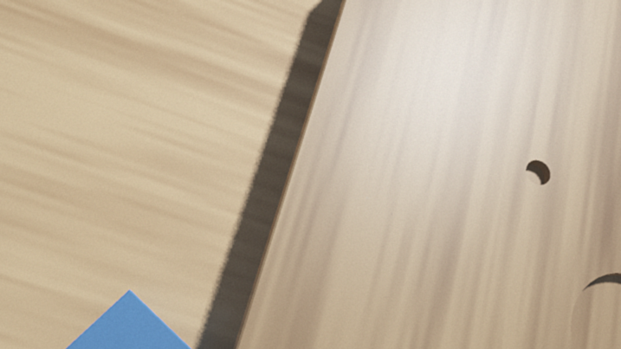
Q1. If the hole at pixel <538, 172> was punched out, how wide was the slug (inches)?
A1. Approx. 0.3 in

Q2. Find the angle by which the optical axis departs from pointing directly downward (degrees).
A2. Approx. 22°

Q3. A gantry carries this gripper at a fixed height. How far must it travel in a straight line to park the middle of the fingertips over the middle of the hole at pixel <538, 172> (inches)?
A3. Approx. 3.5 in

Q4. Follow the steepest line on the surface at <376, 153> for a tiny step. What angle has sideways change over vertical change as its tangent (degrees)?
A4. Approx. 90°

